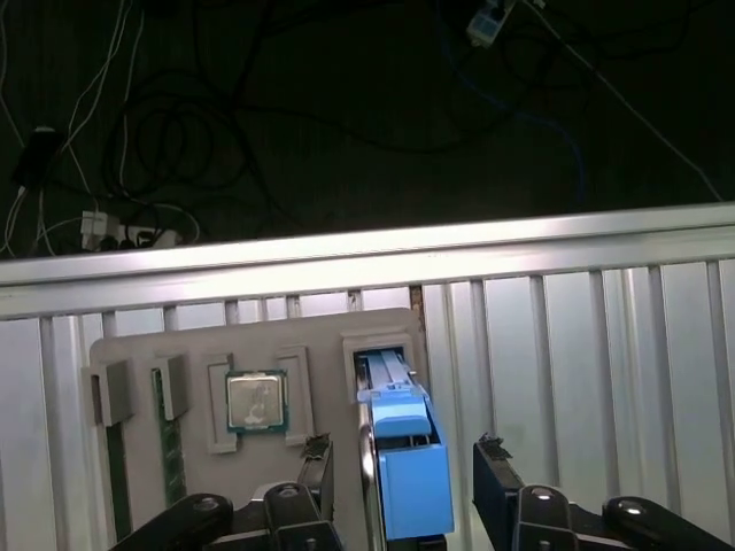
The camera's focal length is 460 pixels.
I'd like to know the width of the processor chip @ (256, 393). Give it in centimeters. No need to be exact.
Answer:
approximately 3 cm
